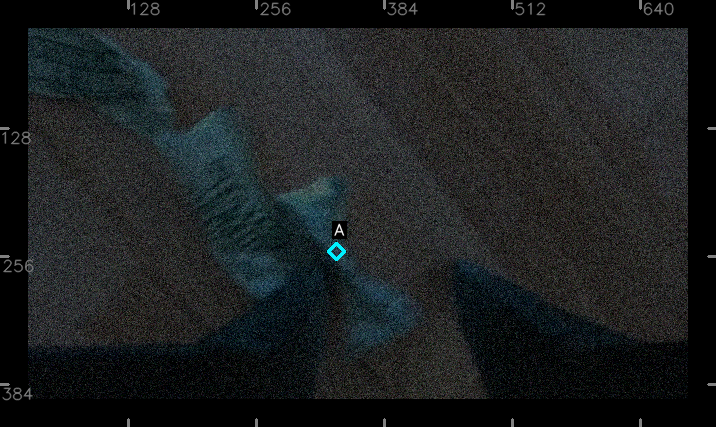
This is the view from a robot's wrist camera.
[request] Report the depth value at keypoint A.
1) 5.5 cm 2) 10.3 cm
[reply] 2
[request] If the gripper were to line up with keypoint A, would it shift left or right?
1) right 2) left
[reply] 2
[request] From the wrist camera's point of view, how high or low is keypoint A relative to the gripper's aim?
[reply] 0.9 cm up
